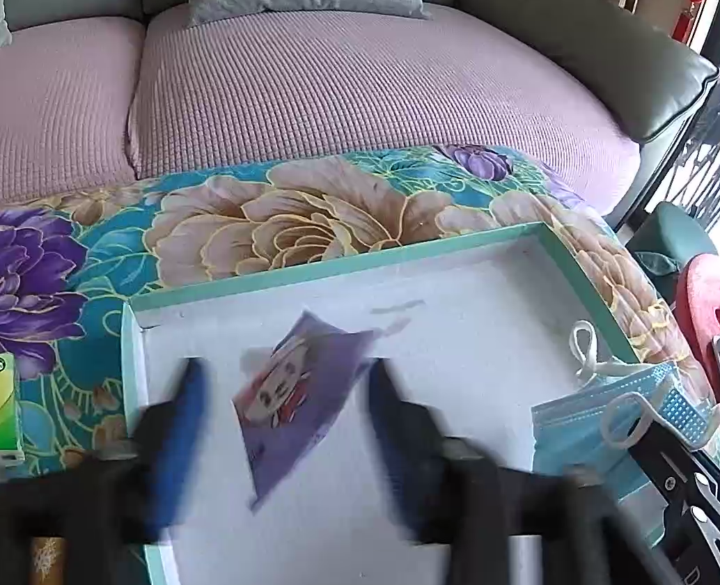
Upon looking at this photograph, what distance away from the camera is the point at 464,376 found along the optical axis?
0.246m

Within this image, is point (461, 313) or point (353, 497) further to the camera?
point (461, 313)

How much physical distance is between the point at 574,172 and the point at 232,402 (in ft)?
1.828

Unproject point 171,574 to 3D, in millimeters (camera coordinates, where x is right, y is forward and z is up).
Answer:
(-78, 151, -132)

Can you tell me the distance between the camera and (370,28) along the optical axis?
1.806 ft

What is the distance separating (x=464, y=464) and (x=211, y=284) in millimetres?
178

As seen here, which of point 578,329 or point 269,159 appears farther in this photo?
point 269,159

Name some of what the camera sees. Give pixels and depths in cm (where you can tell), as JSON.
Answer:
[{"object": "purple cartoon-print tissue pack", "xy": [294, 395]}, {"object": "white teal-rimmed tray", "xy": [333, 266], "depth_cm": 24.7}]

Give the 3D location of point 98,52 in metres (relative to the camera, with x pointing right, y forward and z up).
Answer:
(-0.366, 0.461, 0.349)

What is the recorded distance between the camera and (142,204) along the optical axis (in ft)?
0.931

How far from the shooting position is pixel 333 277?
0.251 metres

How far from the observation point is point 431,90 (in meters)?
0.469

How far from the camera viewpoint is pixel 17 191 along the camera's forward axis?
0.285 meters

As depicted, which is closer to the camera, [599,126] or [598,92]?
[599,126]

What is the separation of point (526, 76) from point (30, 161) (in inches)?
26.17

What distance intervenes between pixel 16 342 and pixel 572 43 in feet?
3.055

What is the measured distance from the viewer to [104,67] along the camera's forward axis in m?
0.442

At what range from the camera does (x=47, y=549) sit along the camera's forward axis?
132 mm
